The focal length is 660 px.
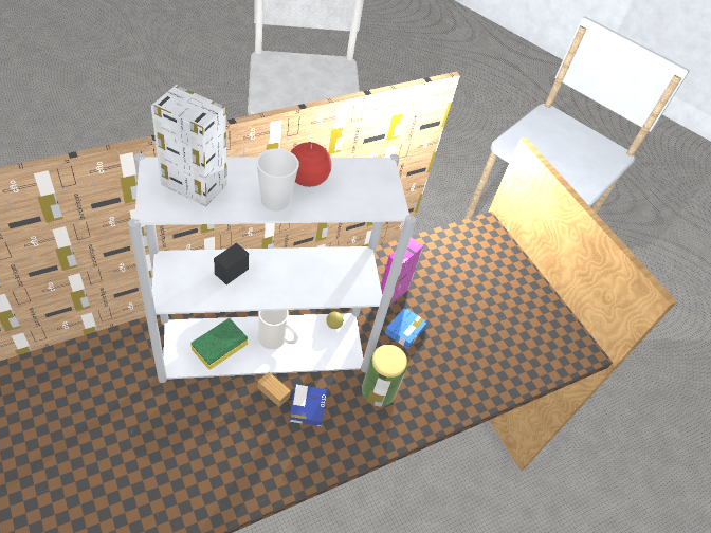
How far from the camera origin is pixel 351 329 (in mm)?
1622

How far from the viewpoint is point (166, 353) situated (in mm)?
1506

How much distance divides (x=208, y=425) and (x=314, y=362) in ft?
0.933

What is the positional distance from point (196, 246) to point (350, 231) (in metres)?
0.569

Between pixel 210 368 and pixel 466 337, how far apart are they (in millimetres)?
636

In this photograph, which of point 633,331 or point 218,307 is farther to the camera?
point 633,331

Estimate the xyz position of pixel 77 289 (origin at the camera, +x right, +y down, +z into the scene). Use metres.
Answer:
(-0.804, 0.066, 1.872)

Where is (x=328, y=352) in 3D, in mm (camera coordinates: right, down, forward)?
(-65, 206, 1571)

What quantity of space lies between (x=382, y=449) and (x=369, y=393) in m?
0.124

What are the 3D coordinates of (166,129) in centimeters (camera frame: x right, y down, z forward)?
(-29.3, -21.3, 100.9)

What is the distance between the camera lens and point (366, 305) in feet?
4.427

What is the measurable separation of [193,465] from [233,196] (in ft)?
1.973

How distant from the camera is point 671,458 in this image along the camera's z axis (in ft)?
7.657

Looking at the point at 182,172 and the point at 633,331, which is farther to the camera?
the point at 633,331

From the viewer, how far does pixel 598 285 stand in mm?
1649

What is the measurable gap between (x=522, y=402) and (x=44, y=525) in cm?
106.2

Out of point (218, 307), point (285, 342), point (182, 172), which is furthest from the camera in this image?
point (285, 342)

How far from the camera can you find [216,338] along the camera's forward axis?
151.6 cm

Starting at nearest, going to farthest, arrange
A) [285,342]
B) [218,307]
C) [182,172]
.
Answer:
[182,172] → [218,307] → [285,342]

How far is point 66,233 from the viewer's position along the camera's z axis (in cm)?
169.0

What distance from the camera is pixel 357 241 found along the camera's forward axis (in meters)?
2.364

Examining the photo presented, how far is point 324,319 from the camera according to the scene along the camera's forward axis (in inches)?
64.07
